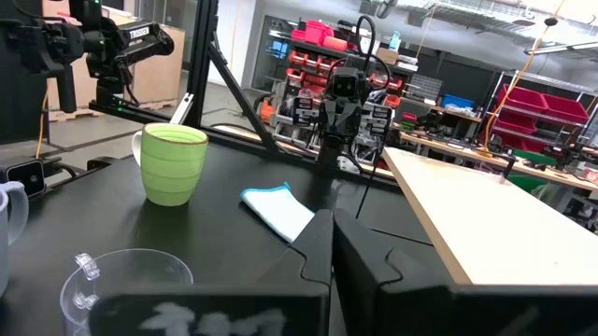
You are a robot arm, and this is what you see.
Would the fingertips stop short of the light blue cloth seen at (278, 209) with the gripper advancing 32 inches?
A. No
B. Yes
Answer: A
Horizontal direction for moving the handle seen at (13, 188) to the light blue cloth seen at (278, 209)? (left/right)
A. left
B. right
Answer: B
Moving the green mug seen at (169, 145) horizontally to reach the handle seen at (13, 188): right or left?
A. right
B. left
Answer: B
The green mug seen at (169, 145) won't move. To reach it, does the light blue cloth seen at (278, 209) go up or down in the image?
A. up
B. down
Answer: A
